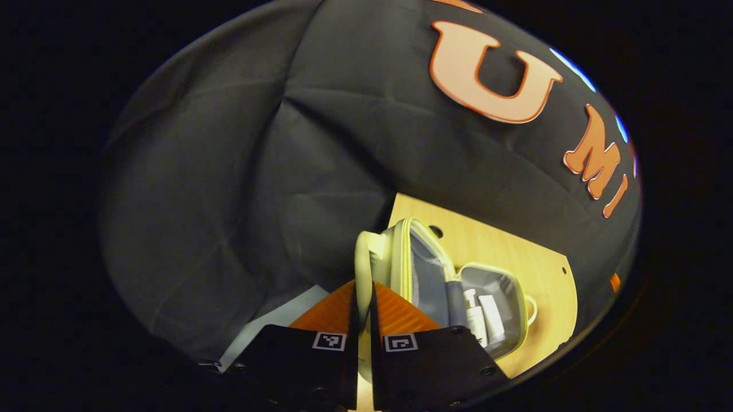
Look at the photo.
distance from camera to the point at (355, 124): 44.4 cm
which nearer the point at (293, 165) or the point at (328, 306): the point at (328, 306)
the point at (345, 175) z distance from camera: 59.0 cm
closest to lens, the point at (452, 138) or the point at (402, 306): the point at (402, 306)
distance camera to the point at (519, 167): 38.0 cm
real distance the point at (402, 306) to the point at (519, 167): 54.8 cm
